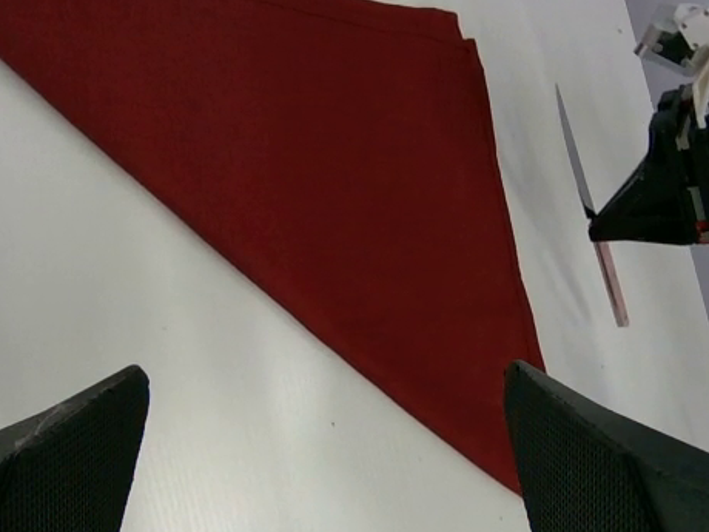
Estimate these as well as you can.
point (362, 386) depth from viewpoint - 438 mm
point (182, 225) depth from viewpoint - 384 mm
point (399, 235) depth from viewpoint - 487 mm
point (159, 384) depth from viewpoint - 354 mm
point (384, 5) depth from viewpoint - 536 mm
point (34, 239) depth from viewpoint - 331 mm
